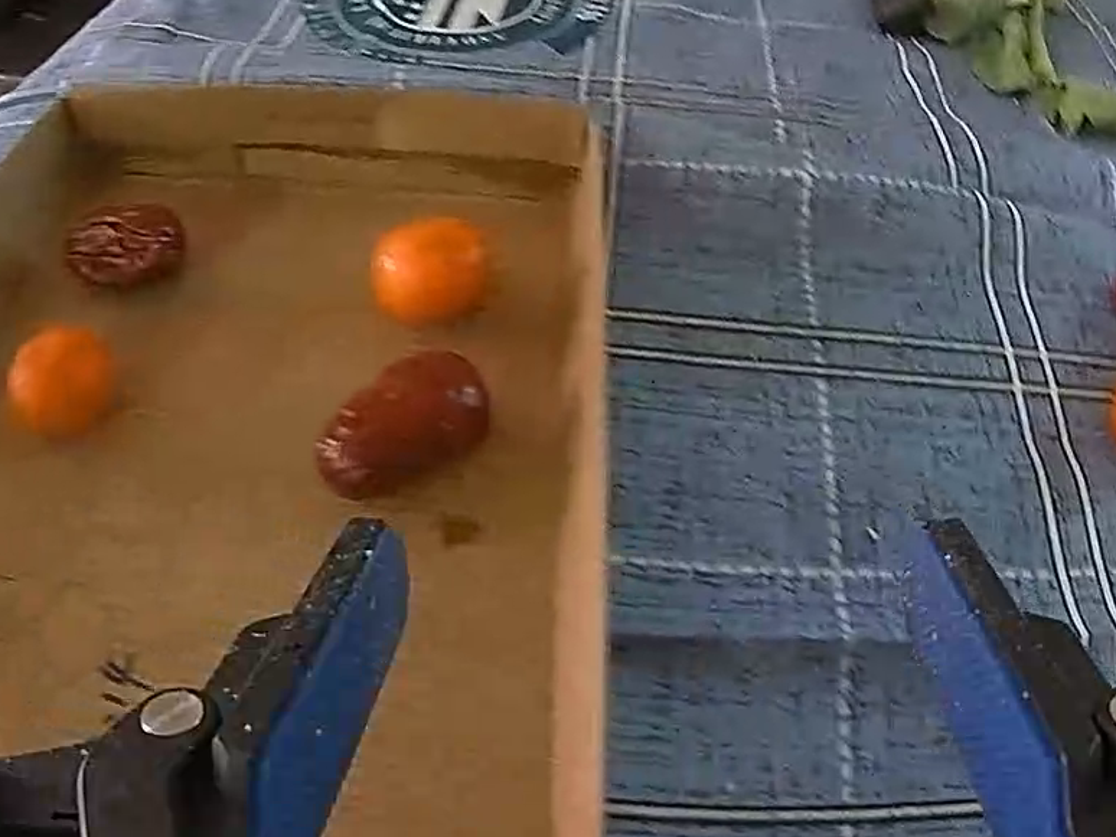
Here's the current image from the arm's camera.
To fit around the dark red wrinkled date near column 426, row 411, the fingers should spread 26 millimetres.
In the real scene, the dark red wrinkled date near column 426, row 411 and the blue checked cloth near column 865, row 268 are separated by 172 millimetres, point to point.
